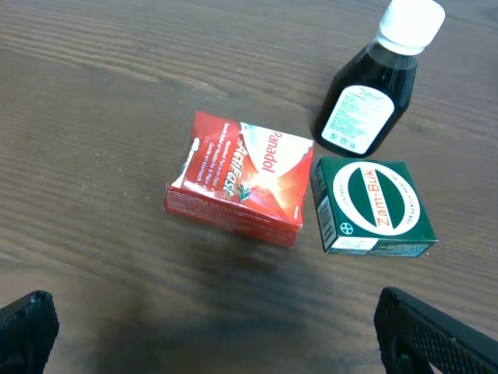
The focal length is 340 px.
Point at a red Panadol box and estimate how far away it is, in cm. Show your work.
Pixel: (239, 187)
Edges: (187, 160), (303, 195)
Size in the image = √((303 − 187)² + (195 − 160)²) = 121 px
Physical size ≈ 7.6 cm
Distance from the camera = focal length × physical size / size in the image = 340 × 7.6 / 121 = 21.4 cm
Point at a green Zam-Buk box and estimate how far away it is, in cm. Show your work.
Pixel: (375, 223)
Edges: (316, 204), (424, 209)
Size in the image = √((424 − 316)² + (209 − 204)²) = 108 px
Physical size ≈ 6.6 cm
Distance from the camera = focal length × physical size / size in the image = 340 × 6.6 / 108 = 20.8 cm
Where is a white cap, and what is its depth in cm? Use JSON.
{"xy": [414, 17], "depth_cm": 18.6}
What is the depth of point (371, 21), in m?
0.390
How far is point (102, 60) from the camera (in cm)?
31.2
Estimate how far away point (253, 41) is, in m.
0.349
